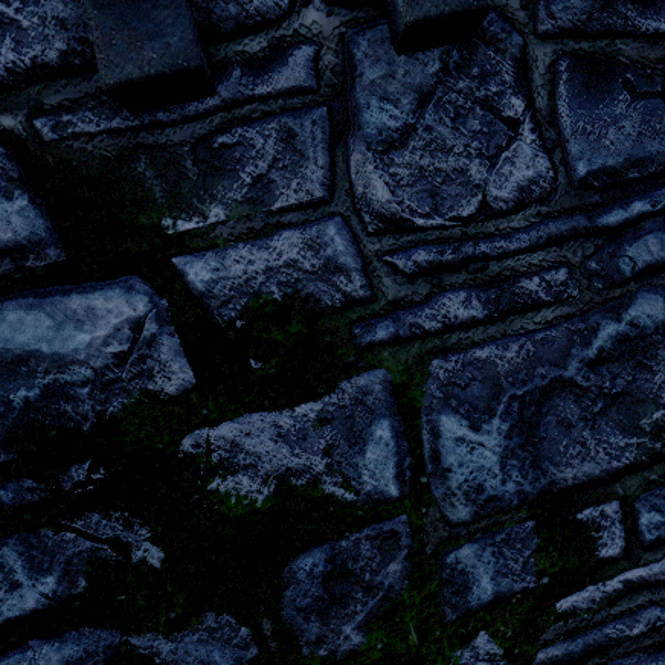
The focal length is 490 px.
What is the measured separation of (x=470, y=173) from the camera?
190 centimetres

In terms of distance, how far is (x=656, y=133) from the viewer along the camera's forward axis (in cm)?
191

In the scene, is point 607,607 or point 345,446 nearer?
point 345,446

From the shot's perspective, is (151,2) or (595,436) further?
(595,436)

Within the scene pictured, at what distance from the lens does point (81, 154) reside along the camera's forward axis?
1851 mm

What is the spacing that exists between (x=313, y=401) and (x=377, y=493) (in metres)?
0.48

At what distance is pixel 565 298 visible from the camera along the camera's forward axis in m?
1.97

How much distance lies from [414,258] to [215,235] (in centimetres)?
76

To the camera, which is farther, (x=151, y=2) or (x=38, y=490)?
(x=38, y=490)

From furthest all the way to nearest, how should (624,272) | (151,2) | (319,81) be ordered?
1. (624,272)
2. (319,81)
3. (151,2)

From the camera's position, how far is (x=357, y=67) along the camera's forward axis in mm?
1848

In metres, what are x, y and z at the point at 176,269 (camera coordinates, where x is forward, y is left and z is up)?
(1.90, 0.57, 0.23)

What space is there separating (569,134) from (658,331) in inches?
36.9

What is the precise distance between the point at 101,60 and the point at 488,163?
4.55 feet

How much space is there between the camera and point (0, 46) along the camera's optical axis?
1807 millimetres

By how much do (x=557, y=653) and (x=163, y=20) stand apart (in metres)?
3.00

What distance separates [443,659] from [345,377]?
53.4 inches

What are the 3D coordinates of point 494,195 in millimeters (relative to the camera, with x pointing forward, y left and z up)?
(1915, -667, 551)

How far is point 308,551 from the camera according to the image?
6.71 feet

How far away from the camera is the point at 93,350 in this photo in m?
1.93

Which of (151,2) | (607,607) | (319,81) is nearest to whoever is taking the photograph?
(151,2)

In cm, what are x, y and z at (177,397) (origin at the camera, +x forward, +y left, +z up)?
(196, 58, -25)

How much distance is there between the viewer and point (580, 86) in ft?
6.17
